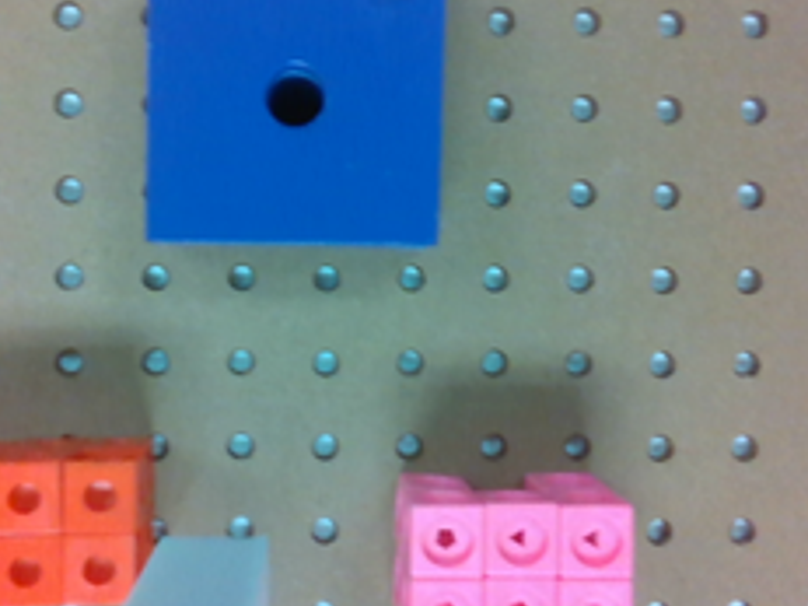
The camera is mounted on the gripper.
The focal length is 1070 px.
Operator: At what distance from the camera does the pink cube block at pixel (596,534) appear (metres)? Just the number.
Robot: 0.288
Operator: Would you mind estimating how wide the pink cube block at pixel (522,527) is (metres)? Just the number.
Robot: 0.019
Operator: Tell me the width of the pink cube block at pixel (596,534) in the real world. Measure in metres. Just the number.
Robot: 0.018
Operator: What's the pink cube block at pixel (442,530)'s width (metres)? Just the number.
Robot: 0.022
